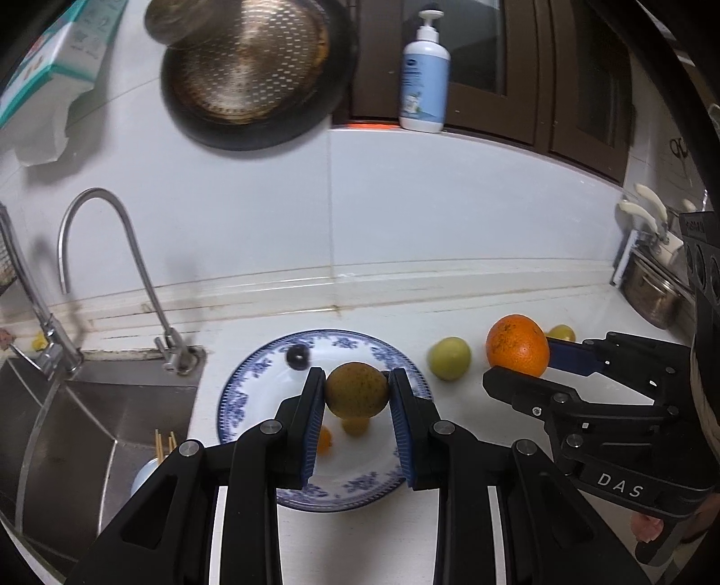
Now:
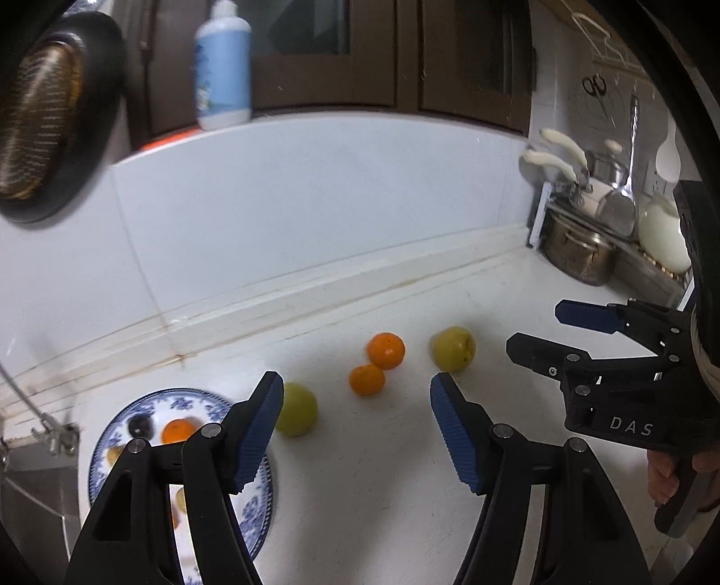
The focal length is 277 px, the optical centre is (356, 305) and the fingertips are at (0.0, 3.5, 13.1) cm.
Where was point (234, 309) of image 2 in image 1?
[397, 277]
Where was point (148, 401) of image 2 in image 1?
[307, 336]
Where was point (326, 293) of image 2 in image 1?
[466, 283]
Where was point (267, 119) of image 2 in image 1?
[451, 135]
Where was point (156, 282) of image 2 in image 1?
[340, 237]
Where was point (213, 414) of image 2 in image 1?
[378, 356]
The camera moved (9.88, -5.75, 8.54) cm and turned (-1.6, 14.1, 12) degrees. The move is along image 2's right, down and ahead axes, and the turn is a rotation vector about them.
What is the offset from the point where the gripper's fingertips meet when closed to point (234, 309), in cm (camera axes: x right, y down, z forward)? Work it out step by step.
Same point in image 1: (397, 277)
Lens distortion: too large to triangulate
Depth by eye ≈ 31.2 cm
Right of the camera ≈ -14.8 cm
Down from the camera ≈ 0.5 cm
Offset = (right, down, depth) - fingertips = (-14.8, 0.5, 31.2) - (0.0, 3.5, 13.1) = (-14.8, -3.0, 18.1) cm
Between the fingers? no
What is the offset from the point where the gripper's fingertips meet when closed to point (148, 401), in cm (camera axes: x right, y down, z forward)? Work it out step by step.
Same point in image 1: (307, 336)
Lens distortion: too large to triangulate
Depth by eye ≈ 23.1 cm
Right of the camera ≈ -23.3 cm
Down from the camera ≈ 10.8 cm
Offset = (right, down, depth) - fingertips = (-23.3, 10.8, 23.1) - (0.0, 3.5, 13.1) = (-23.3, 7.3, 10.0) cm
Between the fingers? no
